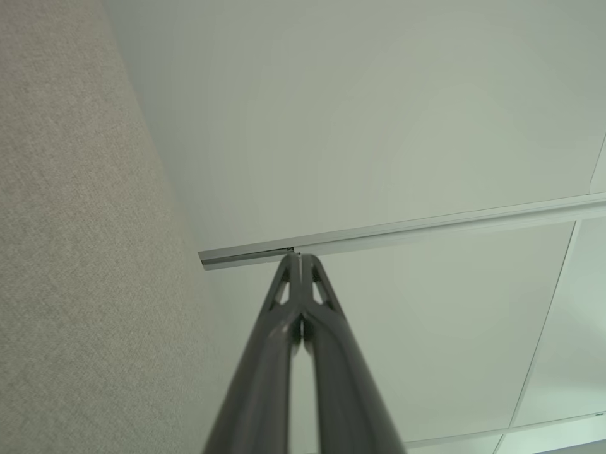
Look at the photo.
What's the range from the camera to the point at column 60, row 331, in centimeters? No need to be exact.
18 cm, roughly.
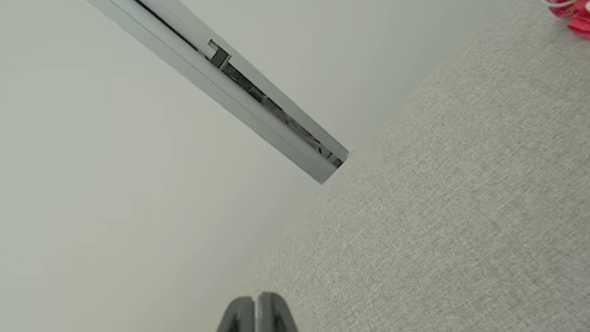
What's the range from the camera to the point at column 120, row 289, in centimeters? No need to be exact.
79 cm, roughly.
